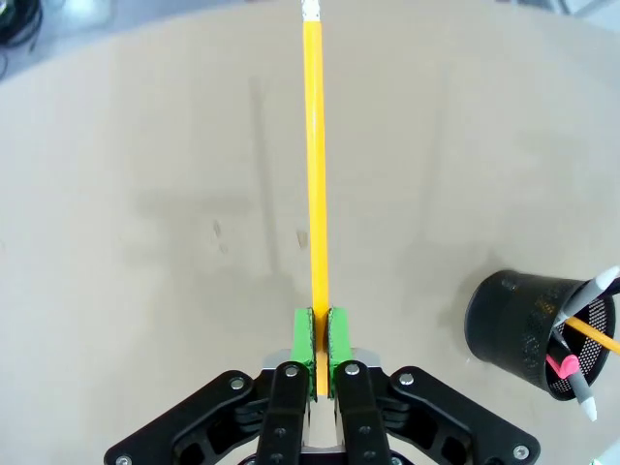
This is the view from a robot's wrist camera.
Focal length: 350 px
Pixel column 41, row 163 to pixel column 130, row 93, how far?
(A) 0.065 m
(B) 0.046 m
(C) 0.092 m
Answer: (C) 0.092 m
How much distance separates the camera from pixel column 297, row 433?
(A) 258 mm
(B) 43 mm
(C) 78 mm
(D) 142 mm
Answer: (C) 78 mm
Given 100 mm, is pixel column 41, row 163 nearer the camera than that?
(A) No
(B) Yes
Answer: (A) No
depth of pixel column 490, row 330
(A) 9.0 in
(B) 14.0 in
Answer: (A) 9.0 in
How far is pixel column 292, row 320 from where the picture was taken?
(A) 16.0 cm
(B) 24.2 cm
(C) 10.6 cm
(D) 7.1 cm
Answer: (B) 24.2 cm
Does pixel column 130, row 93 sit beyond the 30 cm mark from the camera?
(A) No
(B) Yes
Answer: (A) No
